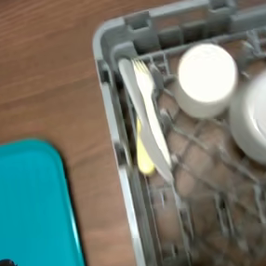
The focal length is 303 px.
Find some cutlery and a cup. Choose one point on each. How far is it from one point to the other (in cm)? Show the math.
Cutlery: pixel (146, 122), depth ≈ 37.3 cm
Cup: pixel (207, 78), depth ≈ 29.9 cm
Offset in the image plane ≈ 7.2 cm
Depth offset = 37.3 - 29.9 = 7.4 cm
Total distance = √(offset in the image plane² + depth offset²) = √(7.2² + 7.4²) = 10.3 cm
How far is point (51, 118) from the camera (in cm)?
44.5
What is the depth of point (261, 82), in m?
0.32
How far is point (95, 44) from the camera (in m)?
0.34
